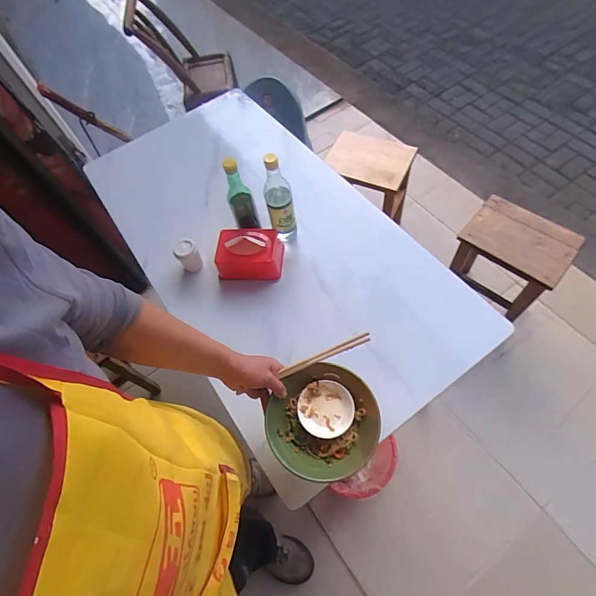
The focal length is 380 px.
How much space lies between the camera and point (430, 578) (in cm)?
114.5

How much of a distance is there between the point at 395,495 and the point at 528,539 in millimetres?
409

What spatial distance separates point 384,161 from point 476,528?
4.218 feet

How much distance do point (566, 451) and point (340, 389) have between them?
1.077m

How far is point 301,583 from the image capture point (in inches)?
44.80

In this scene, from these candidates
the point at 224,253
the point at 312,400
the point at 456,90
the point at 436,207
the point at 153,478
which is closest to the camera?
the point at 153,478

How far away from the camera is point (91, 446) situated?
0.276 meters

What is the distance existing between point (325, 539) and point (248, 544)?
28.5cm

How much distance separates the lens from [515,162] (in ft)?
6.818

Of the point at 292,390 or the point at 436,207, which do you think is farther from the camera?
the point at 436,207

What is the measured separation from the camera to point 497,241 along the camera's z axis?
1.178m

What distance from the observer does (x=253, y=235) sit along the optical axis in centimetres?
90.9

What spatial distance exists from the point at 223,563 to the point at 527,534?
107.4cm

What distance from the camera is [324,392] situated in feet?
2.242

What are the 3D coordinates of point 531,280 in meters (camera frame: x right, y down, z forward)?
(0.705, -0.052, 1.136)

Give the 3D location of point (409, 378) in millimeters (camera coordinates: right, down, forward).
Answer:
(236, 172, 800)

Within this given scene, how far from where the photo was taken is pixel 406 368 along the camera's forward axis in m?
0.823

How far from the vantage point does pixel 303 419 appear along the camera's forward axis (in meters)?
0.663

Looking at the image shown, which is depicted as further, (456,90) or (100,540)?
(456,90)

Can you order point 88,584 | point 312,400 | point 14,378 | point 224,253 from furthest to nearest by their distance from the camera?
point 224,253 > point 312,400 > point 88,584 > point 14,378

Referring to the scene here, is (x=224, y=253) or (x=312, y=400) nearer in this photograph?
(x=312, y=400)

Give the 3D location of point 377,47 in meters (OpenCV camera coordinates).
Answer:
(0.502, -1.573, 2.371)

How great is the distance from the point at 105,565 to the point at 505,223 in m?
1.317
